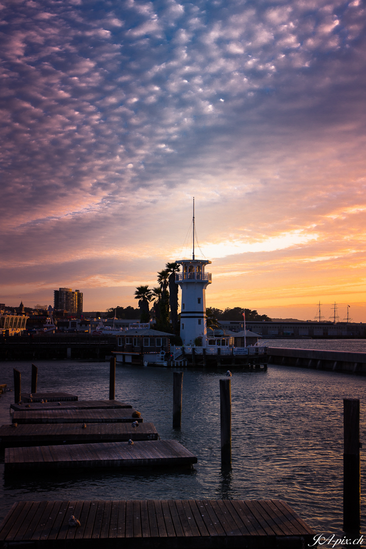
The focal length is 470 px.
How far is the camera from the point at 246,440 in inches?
858

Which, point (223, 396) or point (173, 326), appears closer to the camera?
point (223, 396)

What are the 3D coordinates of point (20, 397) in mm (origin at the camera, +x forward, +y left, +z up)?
(29219, 10114, -7671)

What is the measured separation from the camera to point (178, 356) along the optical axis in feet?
196

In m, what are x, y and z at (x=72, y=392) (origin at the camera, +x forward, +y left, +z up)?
(38.12, 8.96, -9.56)

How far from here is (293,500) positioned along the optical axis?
1450cm

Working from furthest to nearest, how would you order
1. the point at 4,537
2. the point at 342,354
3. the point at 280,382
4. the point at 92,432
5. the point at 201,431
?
the point at 342,354, the point at 280,382, the point at 201,431, the point at 92,432, the point at 4,537

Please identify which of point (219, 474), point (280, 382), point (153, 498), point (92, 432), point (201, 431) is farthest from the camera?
point (280, 382)

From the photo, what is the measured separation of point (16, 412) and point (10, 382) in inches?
891

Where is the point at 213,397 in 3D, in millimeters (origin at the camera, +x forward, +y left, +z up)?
(35469, -2323, -9271)

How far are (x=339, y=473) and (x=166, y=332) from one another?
5035cm

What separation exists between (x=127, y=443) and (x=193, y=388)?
21.8m

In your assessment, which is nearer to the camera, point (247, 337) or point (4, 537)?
point (4, 537)

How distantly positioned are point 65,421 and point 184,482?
9.01 meters

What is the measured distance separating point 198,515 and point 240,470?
7009 millimetres

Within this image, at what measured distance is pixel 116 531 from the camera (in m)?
9.99

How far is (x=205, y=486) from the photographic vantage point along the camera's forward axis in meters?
15.5

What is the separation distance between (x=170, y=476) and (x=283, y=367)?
50677 mm

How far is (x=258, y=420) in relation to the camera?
87.1ft

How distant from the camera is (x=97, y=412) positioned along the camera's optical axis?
2442 centimetres

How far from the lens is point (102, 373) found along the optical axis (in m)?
54.7

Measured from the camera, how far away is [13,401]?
32188mm
